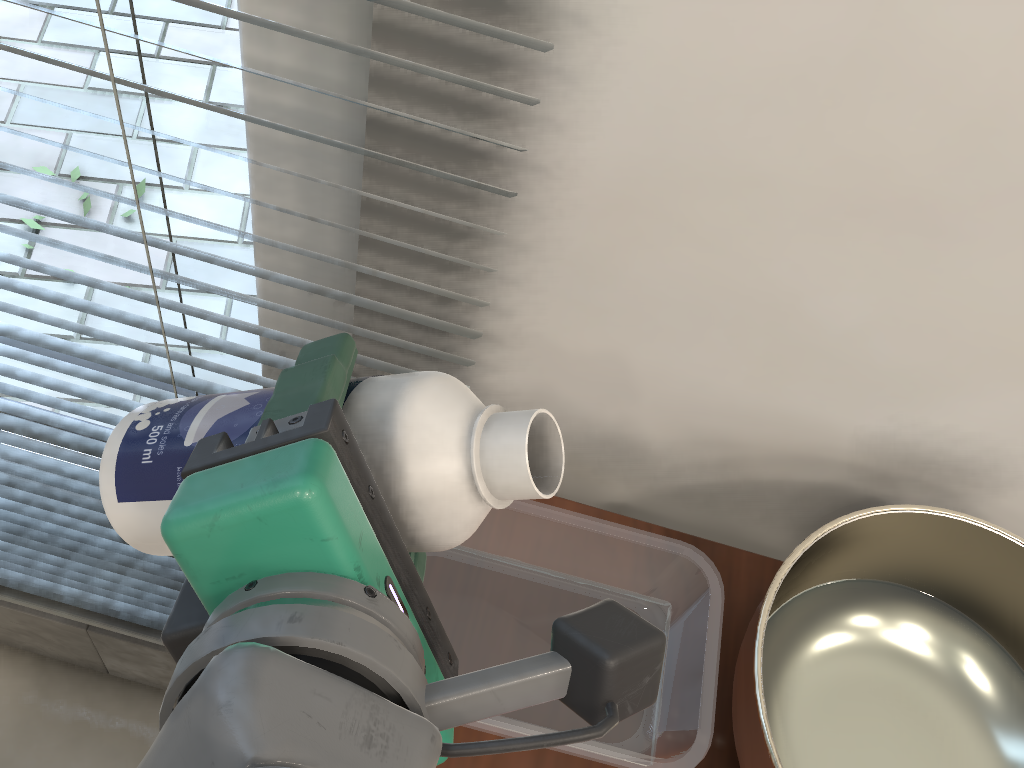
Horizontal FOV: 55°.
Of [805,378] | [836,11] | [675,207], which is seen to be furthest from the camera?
[805,378]

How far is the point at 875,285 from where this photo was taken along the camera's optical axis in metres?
0.412

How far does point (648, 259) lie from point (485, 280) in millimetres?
81

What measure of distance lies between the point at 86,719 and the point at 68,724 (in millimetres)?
19

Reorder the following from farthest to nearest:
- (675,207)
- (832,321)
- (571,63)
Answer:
(832,321)
(675,207)
(571,63)

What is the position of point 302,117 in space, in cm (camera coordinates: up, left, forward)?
(13.7, 10.8, 50.2)

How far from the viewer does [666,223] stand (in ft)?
1.348

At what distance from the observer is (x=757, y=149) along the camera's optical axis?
371 millimetres

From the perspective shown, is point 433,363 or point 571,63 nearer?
point 571,63

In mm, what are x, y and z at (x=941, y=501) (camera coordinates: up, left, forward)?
(-63, -232, 525)

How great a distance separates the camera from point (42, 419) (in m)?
0.626

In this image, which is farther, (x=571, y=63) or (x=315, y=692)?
(x=571, y=63)

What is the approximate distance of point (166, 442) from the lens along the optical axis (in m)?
0.377

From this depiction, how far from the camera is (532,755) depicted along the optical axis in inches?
17.83

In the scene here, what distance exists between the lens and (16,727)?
1105 mm

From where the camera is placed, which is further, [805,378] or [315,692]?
[805,378]

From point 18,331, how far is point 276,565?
1.226 feet

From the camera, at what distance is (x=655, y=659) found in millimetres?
261

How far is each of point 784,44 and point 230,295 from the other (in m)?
0.280

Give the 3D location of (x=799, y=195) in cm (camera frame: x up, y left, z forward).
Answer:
(7.4, -11.3, 38.4)

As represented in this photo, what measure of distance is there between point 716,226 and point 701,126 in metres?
0.051

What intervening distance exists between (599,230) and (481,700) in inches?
8.99

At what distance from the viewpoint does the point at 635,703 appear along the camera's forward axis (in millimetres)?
262
